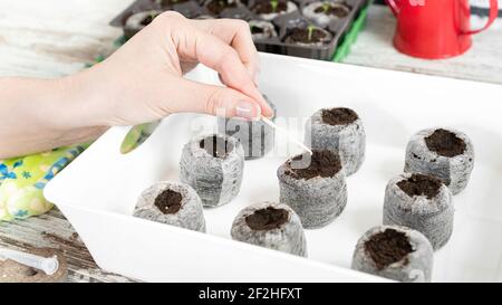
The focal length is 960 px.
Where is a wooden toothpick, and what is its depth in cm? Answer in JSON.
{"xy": [286, 133], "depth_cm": 61.5}
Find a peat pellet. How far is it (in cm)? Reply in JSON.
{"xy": [395, 254], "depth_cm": 53.1}
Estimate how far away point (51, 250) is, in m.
0.594
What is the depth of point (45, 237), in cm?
60.9
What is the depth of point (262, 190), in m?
0.646
